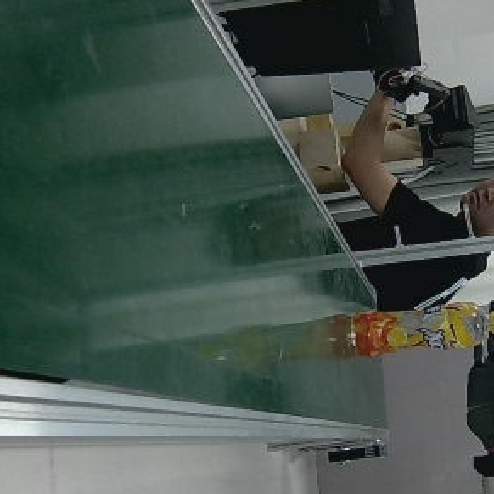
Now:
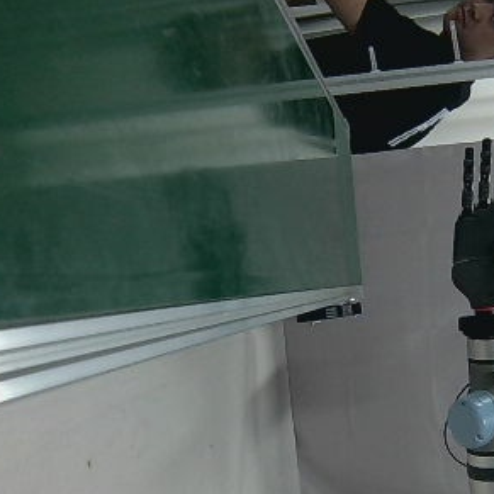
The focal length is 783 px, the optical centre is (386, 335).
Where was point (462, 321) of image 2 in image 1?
[476, 460]
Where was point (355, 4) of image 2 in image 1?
[382, 192]
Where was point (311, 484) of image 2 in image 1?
out of view
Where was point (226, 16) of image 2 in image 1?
[281, 218]
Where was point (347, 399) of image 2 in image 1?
out of view
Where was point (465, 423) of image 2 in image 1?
out of view
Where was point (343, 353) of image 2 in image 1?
out of view
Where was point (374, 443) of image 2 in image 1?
out of view
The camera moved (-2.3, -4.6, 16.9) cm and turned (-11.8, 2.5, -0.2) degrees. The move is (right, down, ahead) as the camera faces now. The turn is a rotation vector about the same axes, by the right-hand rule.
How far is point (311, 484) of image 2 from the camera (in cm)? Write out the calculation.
Same point in image 1: out of view, so can't triangulate
Depth ≈ 169.6 cm
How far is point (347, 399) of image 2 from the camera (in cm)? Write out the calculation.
Same point in image 1: out of view, so can't triangulate
Depth ≈ 166.9 cm
